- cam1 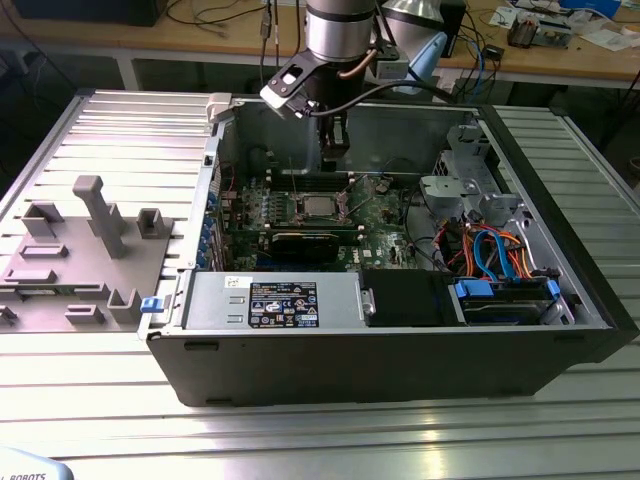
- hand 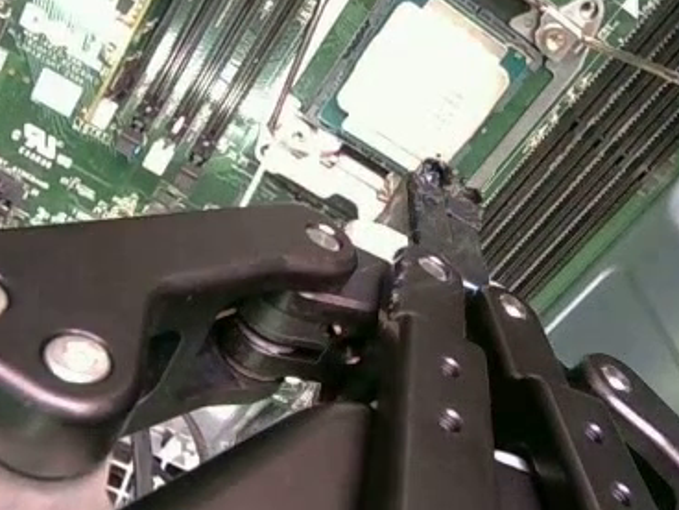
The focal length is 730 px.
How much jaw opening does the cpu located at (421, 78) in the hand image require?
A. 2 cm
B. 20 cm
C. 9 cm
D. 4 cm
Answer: D. 4 cm
